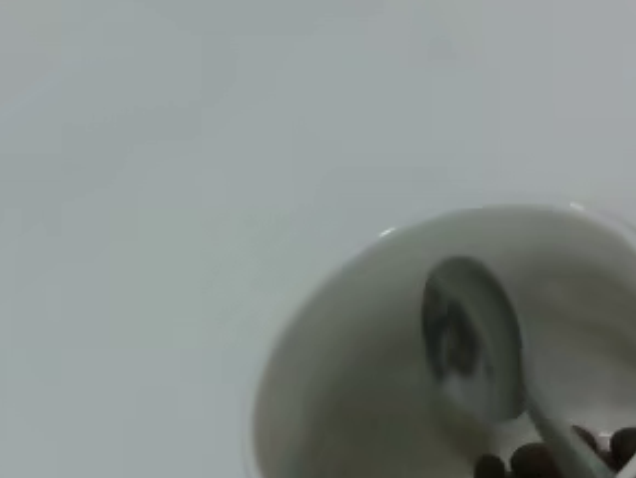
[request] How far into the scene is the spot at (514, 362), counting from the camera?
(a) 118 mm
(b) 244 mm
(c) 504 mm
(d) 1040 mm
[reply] (b)
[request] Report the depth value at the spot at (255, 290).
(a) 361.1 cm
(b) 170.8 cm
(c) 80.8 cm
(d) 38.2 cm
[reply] (d)
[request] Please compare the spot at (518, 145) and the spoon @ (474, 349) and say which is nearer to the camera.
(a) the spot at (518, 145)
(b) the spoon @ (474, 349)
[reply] (b)
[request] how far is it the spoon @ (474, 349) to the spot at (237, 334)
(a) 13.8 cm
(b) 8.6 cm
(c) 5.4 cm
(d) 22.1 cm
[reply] (a)
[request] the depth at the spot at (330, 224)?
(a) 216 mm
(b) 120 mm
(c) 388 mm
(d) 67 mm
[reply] (c)
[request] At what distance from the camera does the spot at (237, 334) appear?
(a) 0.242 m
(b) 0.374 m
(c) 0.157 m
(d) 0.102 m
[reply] (b)
